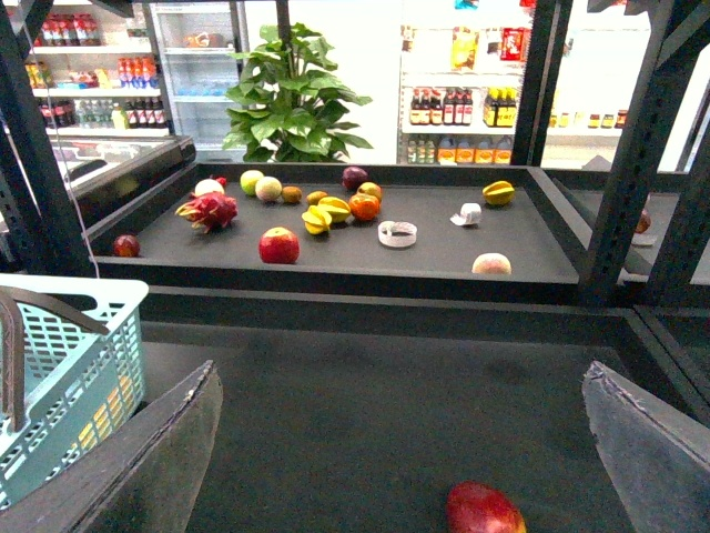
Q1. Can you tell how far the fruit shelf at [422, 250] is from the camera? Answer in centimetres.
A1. 108.6 cm

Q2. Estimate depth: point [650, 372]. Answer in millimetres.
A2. 669 mm

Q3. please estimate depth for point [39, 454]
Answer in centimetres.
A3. 44.5 cm

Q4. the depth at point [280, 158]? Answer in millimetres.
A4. 2234 mm

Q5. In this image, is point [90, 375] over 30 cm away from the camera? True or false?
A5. true

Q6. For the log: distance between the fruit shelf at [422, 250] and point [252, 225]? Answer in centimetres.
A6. 46.5 cm

